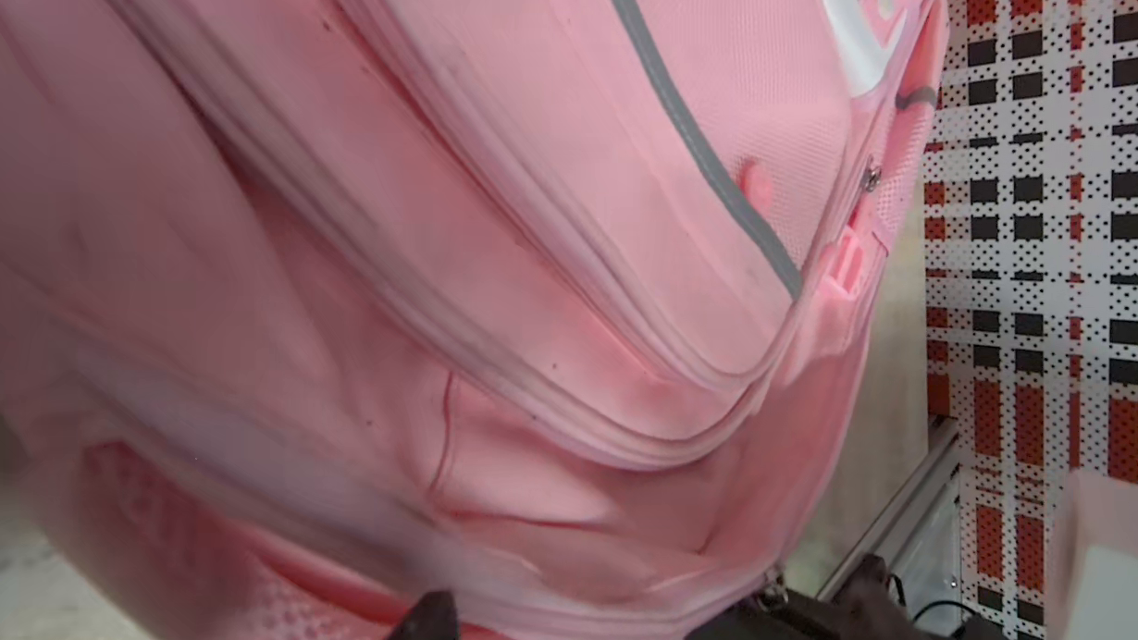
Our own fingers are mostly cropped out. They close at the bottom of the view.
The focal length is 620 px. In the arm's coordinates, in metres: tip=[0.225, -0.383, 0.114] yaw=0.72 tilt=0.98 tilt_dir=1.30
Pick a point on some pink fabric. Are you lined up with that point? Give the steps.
Pink fabric: pixel (365, 310)
Spot straight below the gripper: (487, 548)
Gap right in the picture ≈ -0.014 m
Gap up in the picture ≈ 0.043 m
Picture right, in the arm's axes = (cos(yaw), sin(yaw)) = (cos(0.72), sin(0.72)) = (0.752, 0.659)
Picture up, in the arm's axes = (-sin(yaw), cos(yaw)) = (-0.659, 0.752)
Move = gap right · picture right + gap up · picture up = -0.014 · (0.752, 0.659) + 0.043 · (-0.659, 0.752) = (-0.039, 0.023) m
Target = tip + move = (0.225, -0.383) + (-0.039, 0.023) = (0.186, -0.360) m
Distance to move = √((-0.039)² + 0.023²) = 0.045 m
Lined up (within 0.02 m)? 0.045 ≥ 0.02, so no
